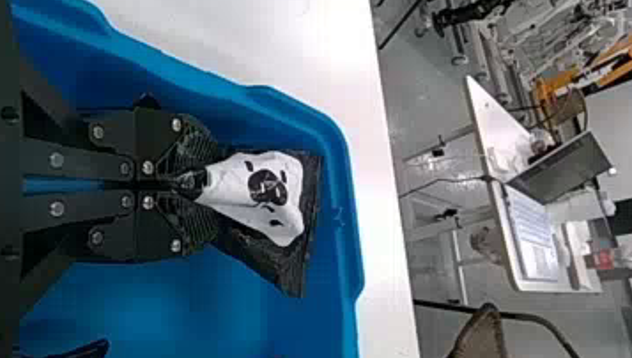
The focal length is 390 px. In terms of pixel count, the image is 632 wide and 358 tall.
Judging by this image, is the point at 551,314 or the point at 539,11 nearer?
the point at 551,314

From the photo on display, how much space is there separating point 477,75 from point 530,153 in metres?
2.58

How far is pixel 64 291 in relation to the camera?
0.20 m

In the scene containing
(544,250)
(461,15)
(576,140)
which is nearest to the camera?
(576,140)

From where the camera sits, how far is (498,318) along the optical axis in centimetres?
135.6

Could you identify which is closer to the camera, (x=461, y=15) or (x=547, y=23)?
(x=461, y=15)

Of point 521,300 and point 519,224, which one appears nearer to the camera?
point 519,224

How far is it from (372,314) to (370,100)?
0.845 feet

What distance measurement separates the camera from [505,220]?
90.4cm

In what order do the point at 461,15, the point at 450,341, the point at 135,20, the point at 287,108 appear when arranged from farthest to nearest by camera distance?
1. the point at 461,15
2. the point at 450,341
3. the point at 135,20
4. the point at 287,108

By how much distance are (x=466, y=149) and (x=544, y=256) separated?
2001 millimetres

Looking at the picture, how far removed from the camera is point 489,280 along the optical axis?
267.4 cm

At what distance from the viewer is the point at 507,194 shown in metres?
0.94

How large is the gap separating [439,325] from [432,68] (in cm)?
187.7

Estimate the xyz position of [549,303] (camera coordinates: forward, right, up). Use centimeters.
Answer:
(369.8, 236.9, -126.8)

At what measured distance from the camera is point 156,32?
11.27 inches

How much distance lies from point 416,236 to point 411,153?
1166mm

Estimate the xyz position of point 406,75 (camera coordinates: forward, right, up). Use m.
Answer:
(2.510, 0.599, 0.686)

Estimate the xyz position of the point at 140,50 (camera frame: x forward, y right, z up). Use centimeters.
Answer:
(19.0, -8.3, 6.1)

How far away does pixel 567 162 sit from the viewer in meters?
0.96

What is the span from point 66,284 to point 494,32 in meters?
5.07

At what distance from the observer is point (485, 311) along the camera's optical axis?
1.30m

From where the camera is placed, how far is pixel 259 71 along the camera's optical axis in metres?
0.35
